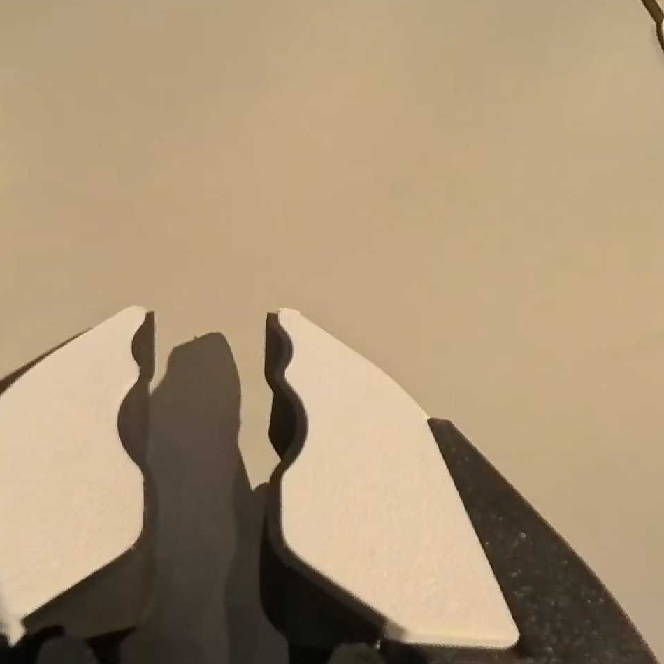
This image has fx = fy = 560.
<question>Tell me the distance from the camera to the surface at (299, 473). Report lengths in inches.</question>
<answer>3.2 inches</answer>
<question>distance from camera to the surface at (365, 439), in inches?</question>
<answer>3.5 inches</answer>
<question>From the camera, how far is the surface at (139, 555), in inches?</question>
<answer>2.7 inches</answer>
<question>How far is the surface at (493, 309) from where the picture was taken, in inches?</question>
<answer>9.4 inches</answer>
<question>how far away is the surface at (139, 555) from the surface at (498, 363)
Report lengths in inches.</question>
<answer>7.2 inches</answer>
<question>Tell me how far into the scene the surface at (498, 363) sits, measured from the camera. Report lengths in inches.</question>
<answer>9.0 inches</answer>
